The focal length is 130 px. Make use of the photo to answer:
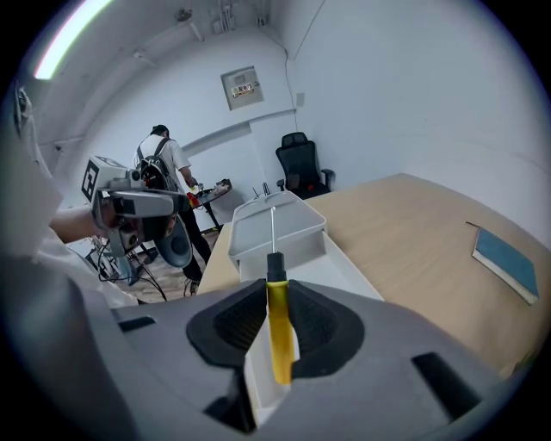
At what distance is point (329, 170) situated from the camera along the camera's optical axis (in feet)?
4.46

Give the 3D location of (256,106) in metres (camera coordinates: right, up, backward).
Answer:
(-0.241, 1.412, -1.368)

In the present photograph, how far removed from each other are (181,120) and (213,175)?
0.95 m

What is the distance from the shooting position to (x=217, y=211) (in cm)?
205.1

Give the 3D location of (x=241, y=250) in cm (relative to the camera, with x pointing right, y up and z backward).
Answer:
(-6.2, -6.2, -22.8)

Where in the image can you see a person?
(171,169)

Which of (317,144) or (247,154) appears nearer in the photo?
(317,144)

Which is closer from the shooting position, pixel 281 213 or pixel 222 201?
pixel 281 213

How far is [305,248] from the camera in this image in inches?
9.57

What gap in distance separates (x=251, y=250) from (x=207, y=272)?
193 mm

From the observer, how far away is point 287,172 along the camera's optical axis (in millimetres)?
1644

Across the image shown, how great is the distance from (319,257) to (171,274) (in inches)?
86.55

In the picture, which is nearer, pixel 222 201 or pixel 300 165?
pixel 300 165

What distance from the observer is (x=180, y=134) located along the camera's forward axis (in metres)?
1.41

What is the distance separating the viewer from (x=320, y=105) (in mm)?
1044

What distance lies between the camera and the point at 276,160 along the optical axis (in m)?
1.74

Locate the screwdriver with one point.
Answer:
(279, 344)

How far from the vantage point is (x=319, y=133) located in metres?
1.31

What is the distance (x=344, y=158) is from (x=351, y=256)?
112.1 cm
